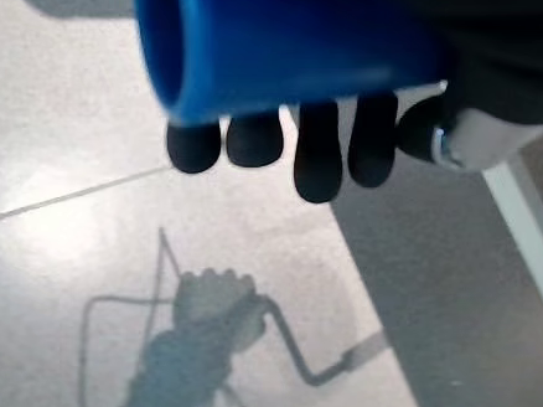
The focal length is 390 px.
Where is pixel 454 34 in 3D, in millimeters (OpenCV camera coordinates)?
(31, -29, 64)

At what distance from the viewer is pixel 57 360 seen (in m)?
0.384

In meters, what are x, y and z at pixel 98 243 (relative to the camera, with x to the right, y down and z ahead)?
(-0.181, 0.042, 0.426)

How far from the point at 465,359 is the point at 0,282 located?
0.548m

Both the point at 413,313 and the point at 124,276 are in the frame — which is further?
the point at 413,313

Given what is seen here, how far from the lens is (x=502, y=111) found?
0.257 feet

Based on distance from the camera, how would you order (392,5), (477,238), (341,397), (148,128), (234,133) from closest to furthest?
(392,5)
(234,133)
(341,397)
(148,128)
(477,238)

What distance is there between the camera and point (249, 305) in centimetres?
44.9

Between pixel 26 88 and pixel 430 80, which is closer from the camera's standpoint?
pixel 430 80

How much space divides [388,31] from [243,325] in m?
0.410

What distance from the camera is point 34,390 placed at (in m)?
0.372

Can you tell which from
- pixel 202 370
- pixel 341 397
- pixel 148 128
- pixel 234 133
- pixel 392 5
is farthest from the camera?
pixel 148 128

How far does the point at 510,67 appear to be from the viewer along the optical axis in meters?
0.068

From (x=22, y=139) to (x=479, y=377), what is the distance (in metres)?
0.625

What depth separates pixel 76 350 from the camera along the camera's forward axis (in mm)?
391

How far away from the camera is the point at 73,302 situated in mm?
403

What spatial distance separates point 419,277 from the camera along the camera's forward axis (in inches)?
20.55

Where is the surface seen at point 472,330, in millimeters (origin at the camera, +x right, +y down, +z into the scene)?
(282, 178, 520)

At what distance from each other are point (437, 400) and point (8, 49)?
65.8cm

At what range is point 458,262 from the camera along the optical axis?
0.548 m

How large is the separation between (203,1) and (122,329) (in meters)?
0.407

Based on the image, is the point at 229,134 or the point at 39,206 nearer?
the point at 229,134

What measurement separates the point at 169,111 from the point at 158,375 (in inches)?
15.39
